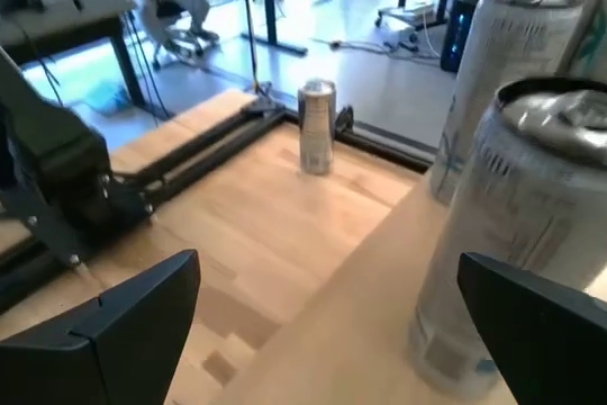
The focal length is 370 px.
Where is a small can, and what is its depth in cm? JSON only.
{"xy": [317, 91], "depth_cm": 49.5}
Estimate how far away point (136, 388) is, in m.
0.072
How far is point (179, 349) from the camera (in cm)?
9.1
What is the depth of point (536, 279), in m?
0.084
